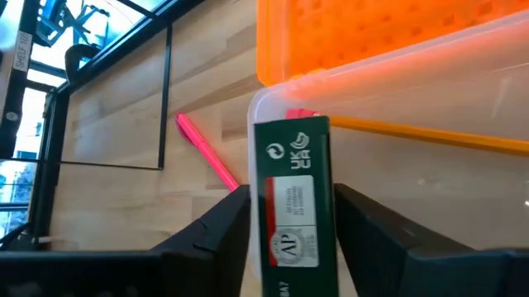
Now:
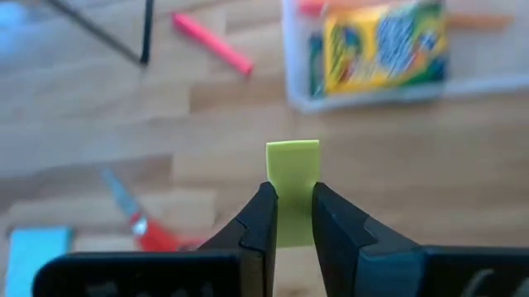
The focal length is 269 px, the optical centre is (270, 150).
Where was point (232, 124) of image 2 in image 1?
hidden
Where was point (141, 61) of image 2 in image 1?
[159, 164]
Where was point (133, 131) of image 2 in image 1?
[152, 241]
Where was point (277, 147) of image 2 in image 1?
moved
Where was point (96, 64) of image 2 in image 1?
[132, 163]
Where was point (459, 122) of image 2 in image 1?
out of view
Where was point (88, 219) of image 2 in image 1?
out of view
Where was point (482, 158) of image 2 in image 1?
out of view
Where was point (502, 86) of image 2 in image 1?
out of view
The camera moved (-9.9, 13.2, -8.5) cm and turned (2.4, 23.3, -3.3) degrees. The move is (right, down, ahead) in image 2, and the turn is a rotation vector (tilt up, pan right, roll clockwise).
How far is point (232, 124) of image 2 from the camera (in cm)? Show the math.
In image 1: hidden, so can't triangulate
Depth by eye ≈ 29.0 cm
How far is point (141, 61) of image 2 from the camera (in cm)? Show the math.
In image 1: (159, 164)
Lens distortion: small
Without the rotation = (159, 164) rotated by (-2.4, -23.3, 3.3) degrees = (-8, 169)
Parallax in x = -8 − 141 = -149 px
Pixels from centre = -8 − 270 = -278 px
Depth = (focal length × move right − pixels from centre × move ahead) ÷ parallax = (269 × (-9.9) − (-278) × (-8.5)) ÷ (-149) = (-2663.1 − 2363) ÷ (-149) = -5026.1 ÷ (-149) = 33.7 cm
